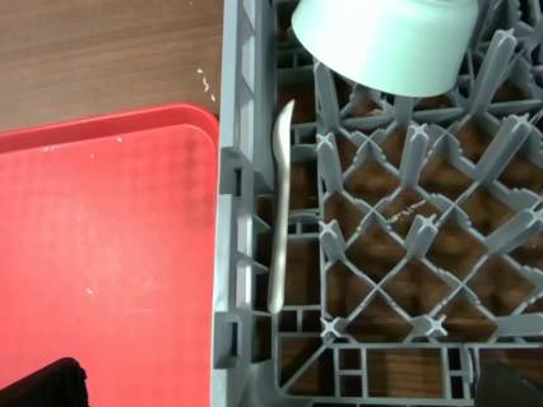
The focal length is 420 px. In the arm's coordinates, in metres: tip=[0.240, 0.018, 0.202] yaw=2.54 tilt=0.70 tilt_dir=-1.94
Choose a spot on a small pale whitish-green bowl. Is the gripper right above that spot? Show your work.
Small pale whitish-green bowl: at (390, 42)
Where the gripper would land: (336, 350)
Offset right in the image ≈ 0.040 m
Offset up in the image ≈ 0.167 m
Image right, in the arm's axes = (cos(yaw), sin(yaw)) = (cos(2.54), sin(2.54)) = (-0.824, 0.566)
Image up, in the arm's axes = (-sin(yaw), cos(yaw)) = (-0.566, -0.824)
Move = offset right × image right + offset up × image up = 0.040 × (-0.824, 0.566) + 0.167 × (-0.566, -0.824) = (-0.127, -0.115) m
Goal = tip + move = (0.240, 0.018) + (-0.127, -0.115) = (0.113, -0.097) m
Length of the move = √((-0.127)² + (-0.115)²) = 0.171 m
Lined up (within 0.02 m)? 0.171 ≥ 0.02, so no
